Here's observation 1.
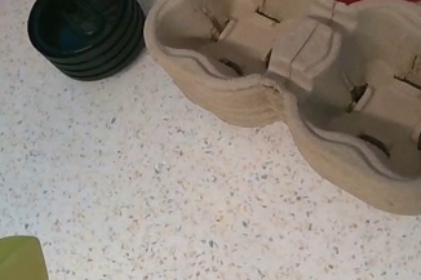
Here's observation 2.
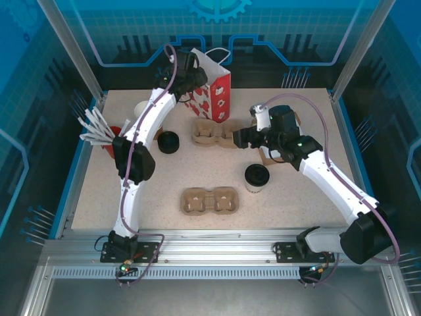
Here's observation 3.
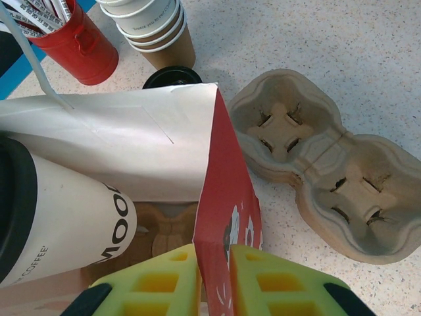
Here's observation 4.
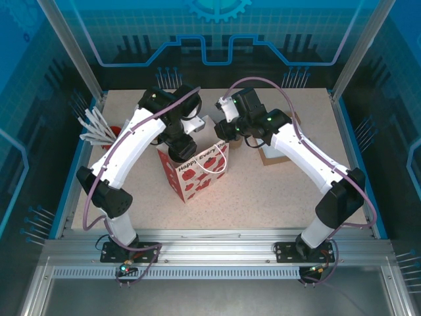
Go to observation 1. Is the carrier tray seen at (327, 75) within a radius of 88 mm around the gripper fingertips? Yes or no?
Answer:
No
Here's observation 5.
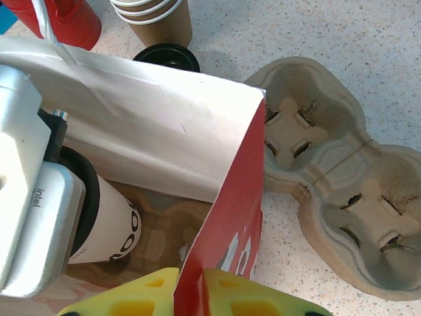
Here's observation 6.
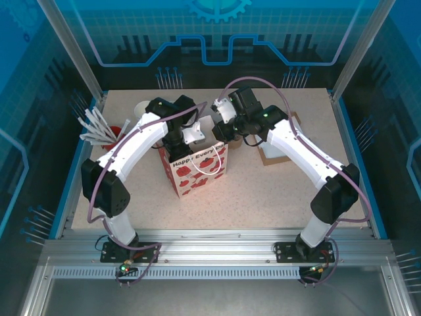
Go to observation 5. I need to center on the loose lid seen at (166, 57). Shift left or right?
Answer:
Left
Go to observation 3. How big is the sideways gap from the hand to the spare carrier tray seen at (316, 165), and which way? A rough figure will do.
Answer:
Right by 96 mm
